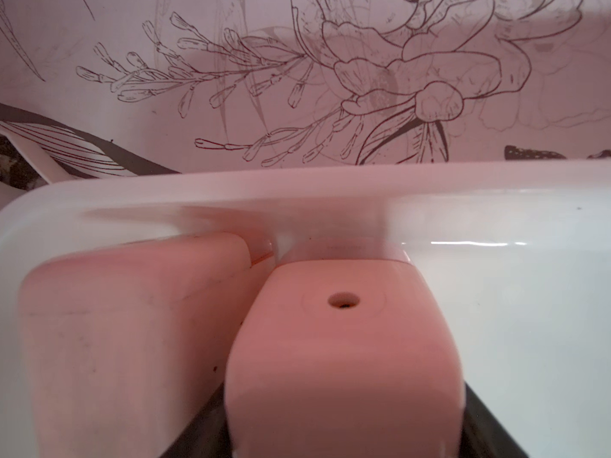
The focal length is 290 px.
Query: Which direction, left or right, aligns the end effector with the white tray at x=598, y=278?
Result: right
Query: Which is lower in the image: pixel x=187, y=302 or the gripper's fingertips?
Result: the gripper's fingertips
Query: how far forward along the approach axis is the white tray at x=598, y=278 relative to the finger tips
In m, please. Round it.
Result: about 0.04 metres
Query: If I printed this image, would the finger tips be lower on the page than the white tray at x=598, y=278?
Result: yes
